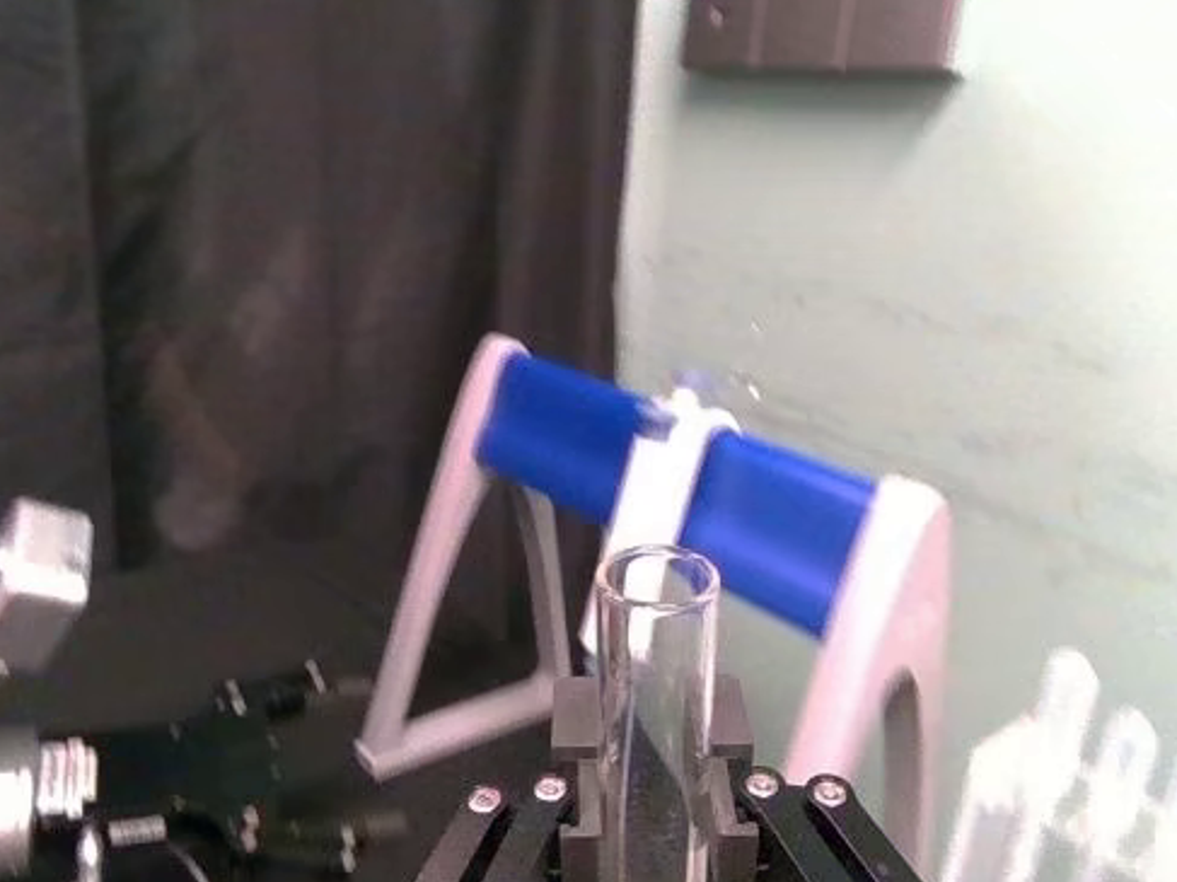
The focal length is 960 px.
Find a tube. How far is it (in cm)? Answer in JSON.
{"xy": [648, 612], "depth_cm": 13.3}
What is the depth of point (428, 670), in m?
0.73
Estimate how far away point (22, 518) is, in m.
0.31
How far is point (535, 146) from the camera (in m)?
0.90
